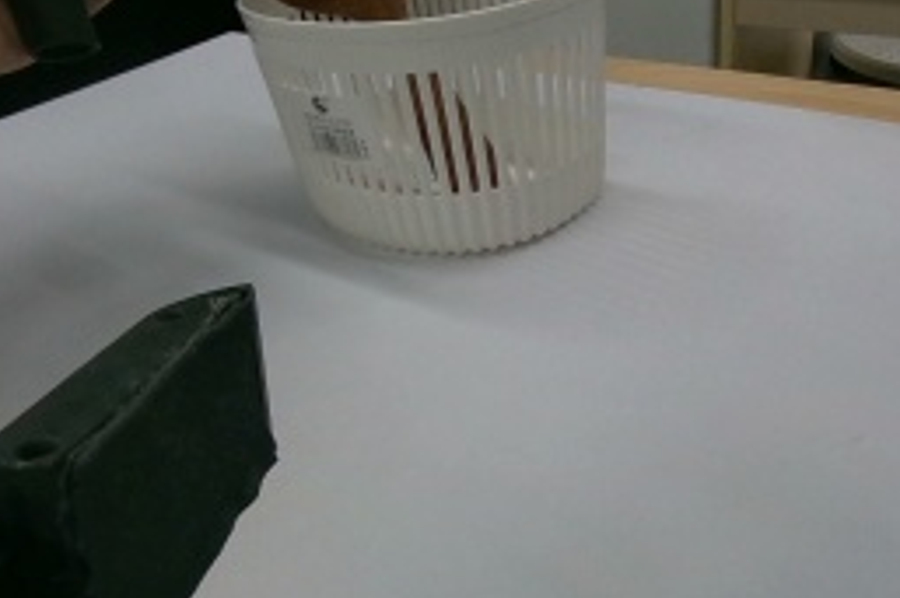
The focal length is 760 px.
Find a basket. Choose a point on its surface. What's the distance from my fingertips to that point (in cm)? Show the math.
Where the fingertips would meet: pixel (594, 313), depth ≈ 11.2 cm
Basket: pixel (439, 106), depth ≈ 28.1 cm
Forward = object depth − fingertip depth = 28.1 − 11.2 = 16.9 cm
Right of the fingertips ≈ -4.4 cm
Down from the fingertips ≈ -6.6 cm
Distance = √(forward² + right² + down²) = √(16.9² + (-4.4)² + (-6.6)²) = 18.7 cm
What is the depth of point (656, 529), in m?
0.20
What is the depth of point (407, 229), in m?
0.31
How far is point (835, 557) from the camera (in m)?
0.19
